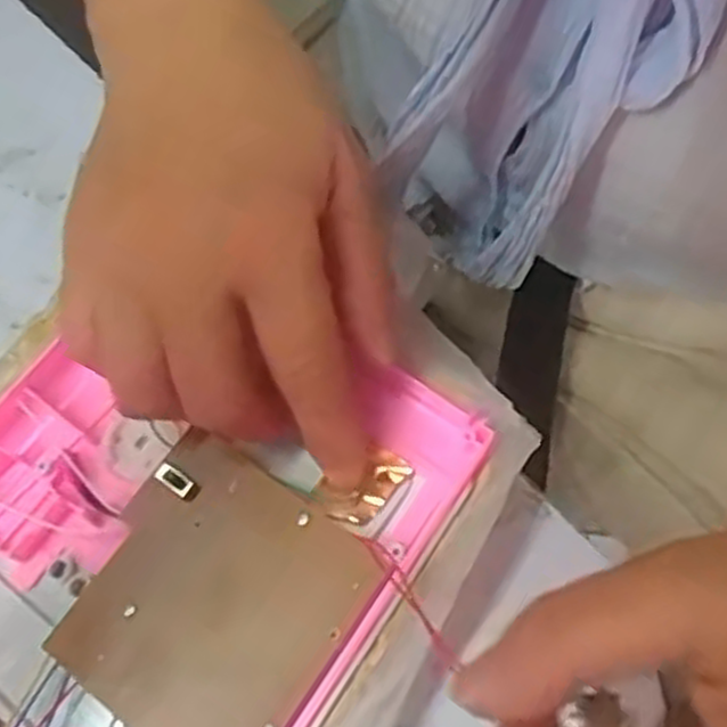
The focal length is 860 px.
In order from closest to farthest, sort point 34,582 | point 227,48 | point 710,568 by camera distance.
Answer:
point 710,568
point 227,48
point 34,582

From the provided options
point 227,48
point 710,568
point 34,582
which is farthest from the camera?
point 34,582

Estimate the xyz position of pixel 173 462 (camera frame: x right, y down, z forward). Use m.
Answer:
(-0.057, 0.028, 0.268)

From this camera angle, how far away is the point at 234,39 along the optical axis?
0.783 feet

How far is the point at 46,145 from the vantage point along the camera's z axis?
0.363 metres

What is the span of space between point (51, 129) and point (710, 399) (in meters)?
0.303

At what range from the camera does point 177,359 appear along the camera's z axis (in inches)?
9.28

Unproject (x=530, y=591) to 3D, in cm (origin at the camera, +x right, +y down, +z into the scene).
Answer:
(5.4, 7.2, 29.2)

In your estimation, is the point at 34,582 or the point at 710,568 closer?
the point at 710,568

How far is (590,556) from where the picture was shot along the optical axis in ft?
0.962

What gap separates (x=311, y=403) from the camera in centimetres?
24.3

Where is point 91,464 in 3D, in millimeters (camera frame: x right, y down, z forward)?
(-85, 30, 280)

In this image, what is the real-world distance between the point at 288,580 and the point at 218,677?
0.030 m

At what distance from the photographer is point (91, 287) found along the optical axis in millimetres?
243

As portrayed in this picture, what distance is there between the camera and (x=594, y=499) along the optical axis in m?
0.361

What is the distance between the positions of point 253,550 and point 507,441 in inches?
3.22

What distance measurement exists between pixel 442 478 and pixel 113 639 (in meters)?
0.104

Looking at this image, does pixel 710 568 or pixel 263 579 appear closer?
pixel 710 568

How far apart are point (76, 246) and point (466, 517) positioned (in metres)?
0.137

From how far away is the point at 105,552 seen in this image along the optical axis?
0.273 metres

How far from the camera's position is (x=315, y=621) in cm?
25.5

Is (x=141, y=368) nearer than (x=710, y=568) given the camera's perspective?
No

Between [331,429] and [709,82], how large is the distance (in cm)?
14.0
